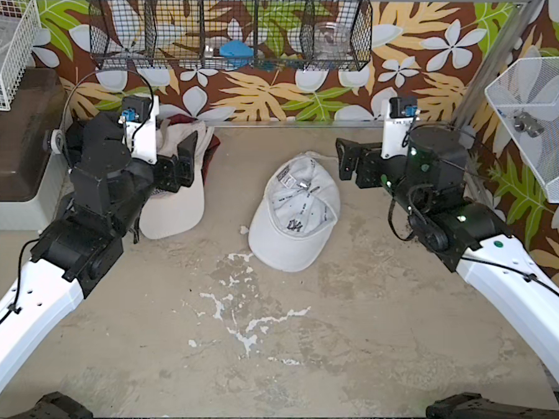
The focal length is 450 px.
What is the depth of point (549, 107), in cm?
91.2
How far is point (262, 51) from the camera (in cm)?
109.5
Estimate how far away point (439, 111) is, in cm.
124.9
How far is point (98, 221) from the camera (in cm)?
53.5
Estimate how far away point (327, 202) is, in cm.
99.7
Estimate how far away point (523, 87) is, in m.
1.01
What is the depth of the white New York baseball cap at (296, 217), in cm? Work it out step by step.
Actual span ≈ 17.1 cm
Edge pixels: (259, 206), (334, 228)
Span in pixels = √((334 − 259)² + (228 − 206)²) = 78 px
Depth = focal length × actual span / span in pixels = 450 × 17.1 / 78 = 98.7 cm
